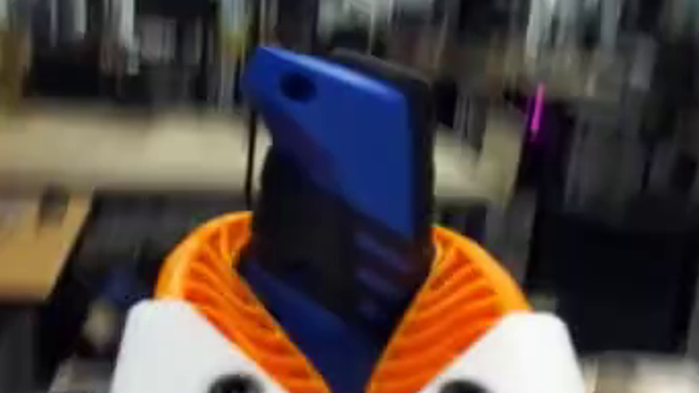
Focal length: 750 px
Pixel (13, 306) and pixel (374, 11) differ in depth, and the closer of them is pixel (13, 306).
Given pixel (173, 9) and pixel (33, 150), the farther one from the lens is pixel (173, 9).
Relative to the camera, pixel (488, 68) sits at a depth of 476 centimetres.
